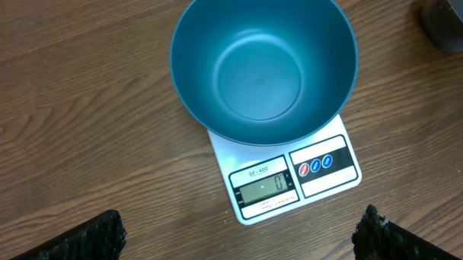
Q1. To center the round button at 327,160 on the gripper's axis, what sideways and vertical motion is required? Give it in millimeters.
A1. Right by 97 millimeters / down by 78 millimeters.

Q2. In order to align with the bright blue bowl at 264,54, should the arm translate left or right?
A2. Right.

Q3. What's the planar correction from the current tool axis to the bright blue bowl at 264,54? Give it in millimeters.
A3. Right by 24 millimeters / up by 32 millimeters.

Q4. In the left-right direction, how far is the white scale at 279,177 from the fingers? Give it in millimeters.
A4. Right by 41 millimeters.

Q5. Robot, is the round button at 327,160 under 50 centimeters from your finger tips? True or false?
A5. True.

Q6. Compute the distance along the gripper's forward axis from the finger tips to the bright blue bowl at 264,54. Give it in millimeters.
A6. 231 millimeters.

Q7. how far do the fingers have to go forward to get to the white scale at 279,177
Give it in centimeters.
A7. 16.4 centimeters.

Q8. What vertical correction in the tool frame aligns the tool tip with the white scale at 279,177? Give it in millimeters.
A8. Down by 94 millimeters.

